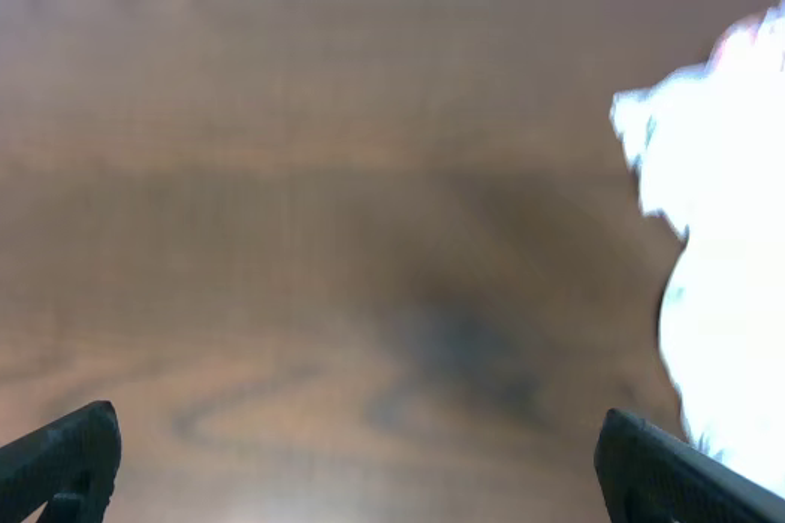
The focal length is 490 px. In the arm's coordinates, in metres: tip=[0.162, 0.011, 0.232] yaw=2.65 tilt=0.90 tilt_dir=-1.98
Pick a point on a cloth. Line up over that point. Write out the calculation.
Cloth: at (730, 132)
Spot straight below the gripper: (395, 490)
Error right in the image ≈ 0.255 m
Error up in the image ≈ 0.240 m
Image right, in the arm's axes = (cos(yaw), sin(yaw)) = (cos(2.65), sin(2.65)) = (-0.882, 0.472)
Image up, in the arm's axes = (-sin(yaw), cos(yaw)) = (-0.472, -0.882)
Move = error right × image right + error up × image up = 0.255 × (-0.882, 0.472) + 0.240 × (-0.472, -0.882) = (-0.338, -0.091) m
Target = tip + move = (0.162, 0.011) + (-0.338, -0.091) = (-0.176, -0.080) m
Length of the move = √((-0.338)² + (-0.091)²) = 0.350 m
Lined up before moving (within 0.02 m)? 0.350 ≥ 0.02, so no
